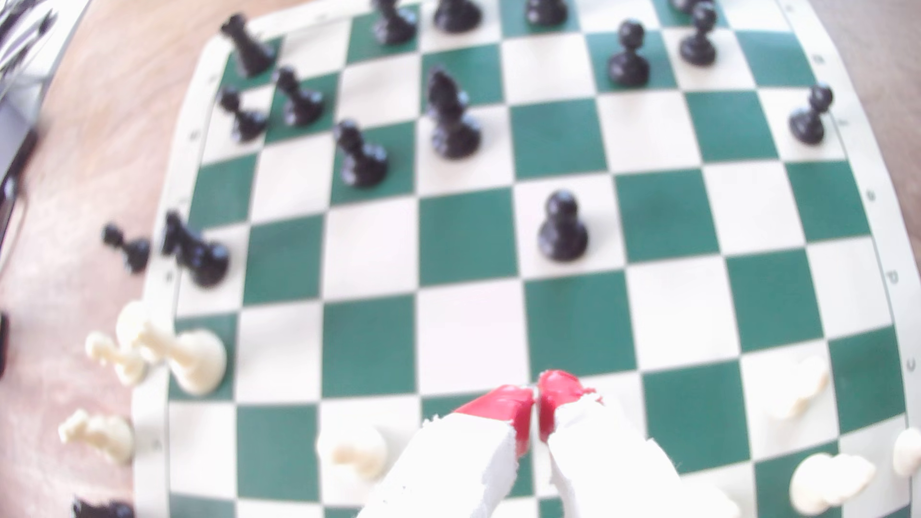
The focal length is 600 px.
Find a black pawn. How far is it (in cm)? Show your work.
Position in the image: (564, 234)
Edge pixels: (541, 225), (584, 225)
Size in the image = 584 - 541 = 43 px
Actual size ≈ 1.5 cm
Depth = focal length · actual size / size in the image = 600 · 1.5 / 43 = 20.9 cm
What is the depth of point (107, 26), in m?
0.337
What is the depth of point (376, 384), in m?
0.202
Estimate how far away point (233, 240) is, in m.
0.235
